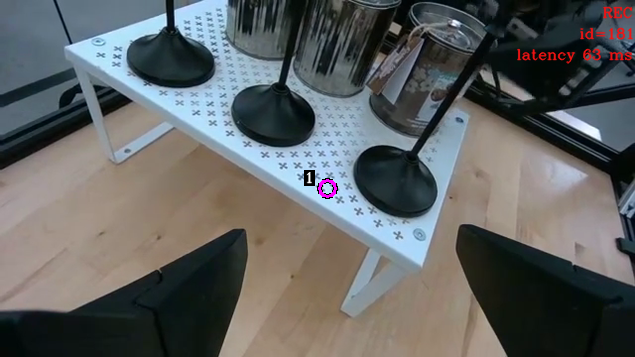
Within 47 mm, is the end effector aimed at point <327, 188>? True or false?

True

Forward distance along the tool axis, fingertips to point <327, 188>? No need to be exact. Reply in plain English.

Roughly 123 mm.

